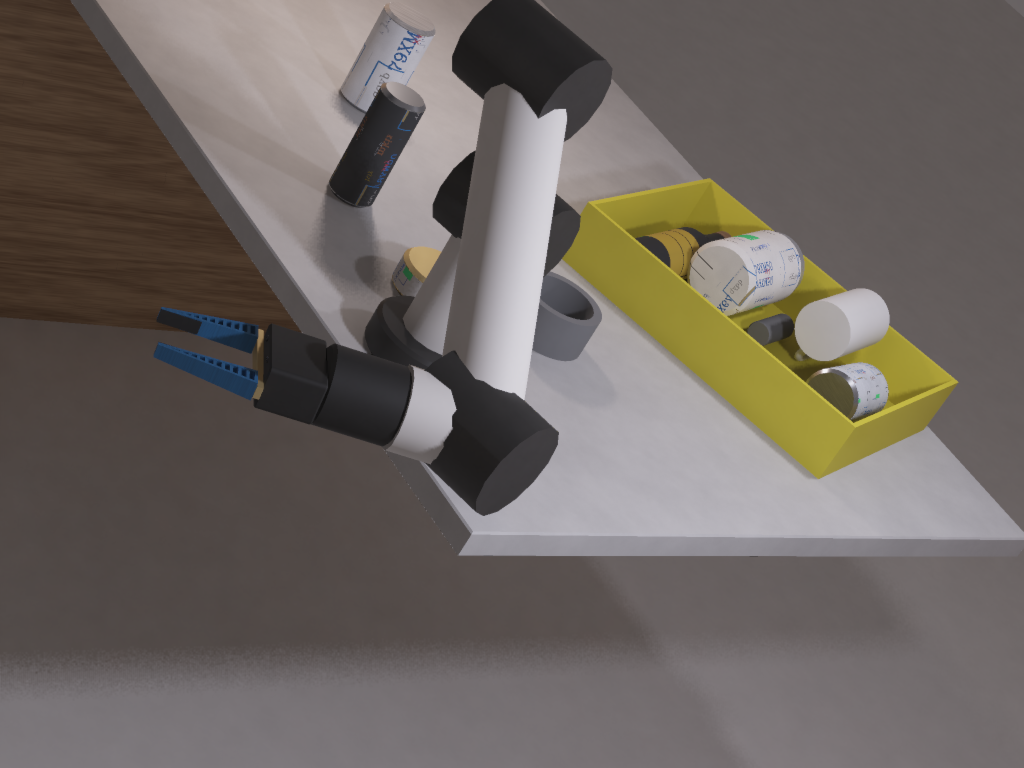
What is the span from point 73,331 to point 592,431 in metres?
1.23

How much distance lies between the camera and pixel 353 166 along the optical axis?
248.1 centimetres

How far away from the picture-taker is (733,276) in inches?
105.62

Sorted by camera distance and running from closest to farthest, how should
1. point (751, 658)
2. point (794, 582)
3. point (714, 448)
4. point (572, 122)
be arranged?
point (572, 122), point (714, 448), point (751, 658), point (794, 582)

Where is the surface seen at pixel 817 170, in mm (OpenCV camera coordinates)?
(722, -504, 5521)

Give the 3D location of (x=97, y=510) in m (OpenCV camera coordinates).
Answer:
(-0.541, 0.165, 3.050)

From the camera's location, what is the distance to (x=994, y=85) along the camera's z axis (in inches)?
271.87

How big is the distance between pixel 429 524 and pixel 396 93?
1.10m

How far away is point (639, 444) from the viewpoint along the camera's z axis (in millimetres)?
2395

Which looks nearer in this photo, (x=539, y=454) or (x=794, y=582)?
(x=539, y=454)

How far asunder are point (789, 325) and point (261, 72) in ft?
2.24

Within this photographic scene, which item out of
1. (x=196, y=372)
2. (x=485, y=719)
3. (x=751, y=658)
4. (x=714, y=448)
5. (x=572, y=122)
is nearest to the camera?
(x=196, y=372)

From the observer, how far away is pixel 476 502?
1.92m

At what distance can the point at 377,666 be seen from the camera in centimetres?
308.2

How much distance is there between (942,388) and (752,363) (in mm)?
285

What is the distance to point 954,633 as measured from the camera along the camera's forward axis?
3.98 meters

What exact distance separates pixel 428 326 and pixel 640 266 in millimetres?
432

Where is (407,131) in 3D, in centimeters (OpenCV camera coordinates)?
(-11.0, -26.6, 246.4)

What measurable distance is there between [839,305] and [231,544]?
93.6 cm

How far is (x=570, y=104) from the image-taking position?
2.04 m

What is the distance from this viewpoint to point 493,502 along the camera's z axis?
195.3 centimetres

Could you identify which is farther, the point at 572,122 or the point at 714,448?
the point at 714,448
